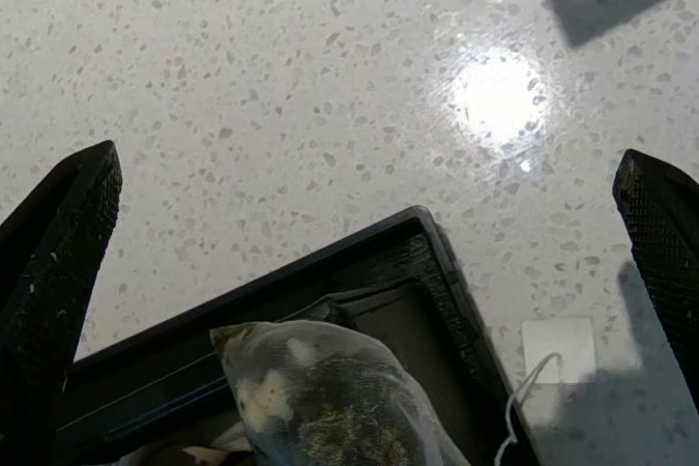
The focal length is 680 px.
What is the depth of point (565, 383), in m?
0.201
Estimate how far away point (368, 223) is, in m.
0.223
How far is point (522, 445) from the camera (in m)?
0.192
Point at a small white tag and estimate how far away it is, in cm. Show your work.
Location: (554, 336)
Edge pixels: (525, 354), (594, 349)
Apparent size = √((594 - 525)² + (354 - 349)²) = 69 px
Real size ≈ 2.0 cm
Depth = focal length · real size / apparent size = 680 · 2.0 / 69 = 19.7 cm
